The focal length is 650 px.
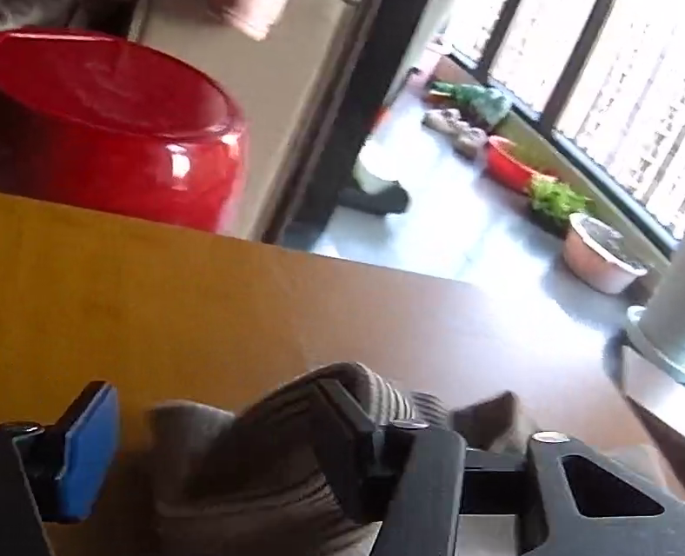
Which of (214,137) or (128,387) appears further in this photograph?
(214,137)

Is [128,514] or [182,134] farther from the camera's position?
[182,134]

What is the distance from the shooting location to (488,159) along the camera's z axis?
277.2cm

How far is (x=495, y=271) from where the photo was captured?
1.971m

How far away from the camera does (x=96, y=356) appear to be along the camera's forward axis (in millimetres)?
275

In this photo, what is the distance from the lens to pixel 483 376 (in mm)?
404

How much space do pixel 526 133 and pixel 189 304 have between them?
114.46 inches

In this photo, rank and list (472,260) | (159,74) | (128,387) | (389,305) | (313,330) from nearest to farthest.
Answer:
(128,387), (313,330), (389,305), (159,74), (472,260)

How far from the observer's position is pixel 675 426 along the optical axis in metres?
1.184

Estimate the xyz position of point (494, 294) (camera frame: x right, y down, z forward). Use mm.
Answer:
(120, 13, 504)

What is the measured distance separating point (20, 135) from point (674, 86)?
268.5 centimetres

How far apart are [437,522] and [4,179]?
1.305ft

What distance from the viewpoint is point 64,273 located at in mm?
309

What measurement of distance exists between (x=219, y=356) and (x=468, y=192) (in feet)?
7.297

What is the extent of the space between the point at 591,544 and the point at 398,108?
3.047 meters

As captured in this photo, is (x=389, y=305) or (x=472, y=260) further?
(x=472, y=260)

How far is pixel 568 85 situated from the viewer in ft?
9.600

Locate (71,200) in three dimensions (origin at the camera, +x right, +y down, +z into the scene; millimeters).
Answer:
(-175, -50, 397)

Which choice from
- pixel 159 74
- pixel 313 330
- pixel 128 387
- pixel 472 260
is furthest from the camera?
pixel 472 260

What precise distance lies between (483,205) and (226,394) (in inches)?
86.82

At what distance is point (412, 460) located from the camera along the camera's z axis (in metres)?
0.093

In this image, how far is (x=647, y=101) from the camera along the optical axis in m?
2.530

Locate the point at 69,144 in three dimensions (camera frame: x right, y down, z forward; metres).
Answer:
(-0.173, -0.086, 0.386)
